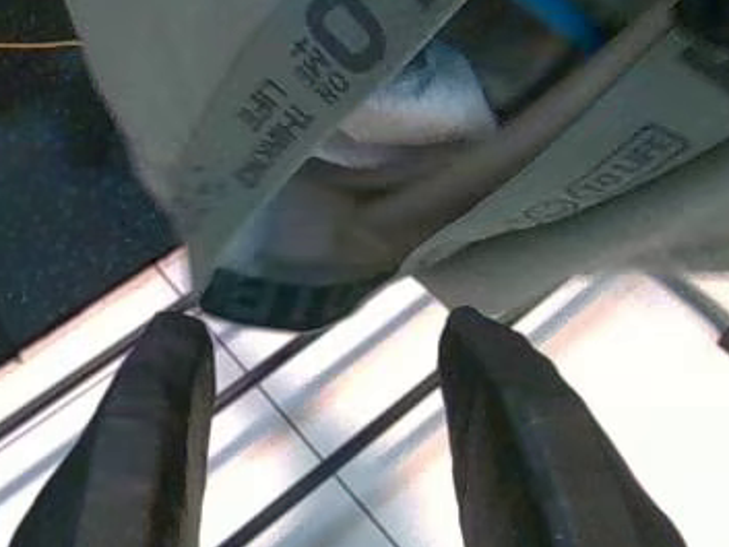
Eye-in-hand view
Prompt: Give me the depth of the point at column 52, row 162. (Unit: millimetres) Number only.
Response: 963

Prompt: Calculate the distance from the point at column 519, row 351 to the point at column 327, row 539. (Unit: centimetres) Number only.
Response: 72.1

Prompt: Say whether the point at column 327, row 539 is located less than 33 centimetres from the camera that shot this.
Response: Nope.

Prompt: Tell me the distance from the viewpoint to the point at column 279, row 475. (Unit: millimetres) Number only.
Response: 799

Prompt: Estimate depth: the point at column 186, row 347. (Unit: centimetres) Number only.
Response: 9.5

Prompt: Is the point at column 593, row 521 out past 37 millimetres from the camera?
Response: Yep.

